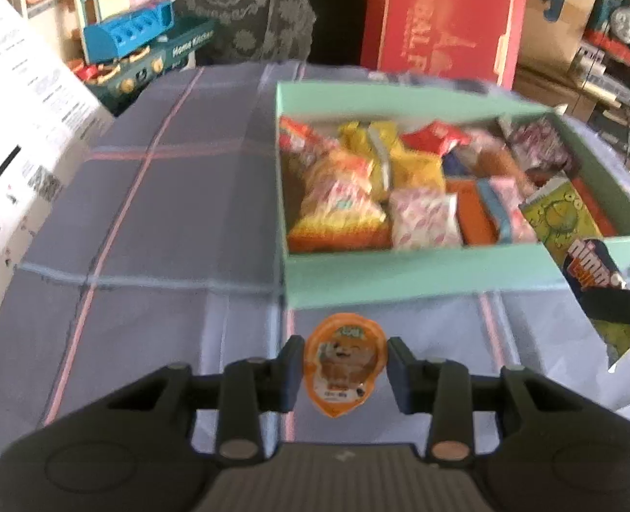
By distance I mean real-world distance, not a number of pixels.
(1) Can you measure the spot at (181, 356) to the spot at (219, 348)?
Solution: 0.027m.
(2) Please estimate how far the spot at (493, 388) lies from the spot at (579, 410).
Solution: 0.029m.
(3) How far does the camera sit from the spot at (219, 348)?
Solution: 0.231m.
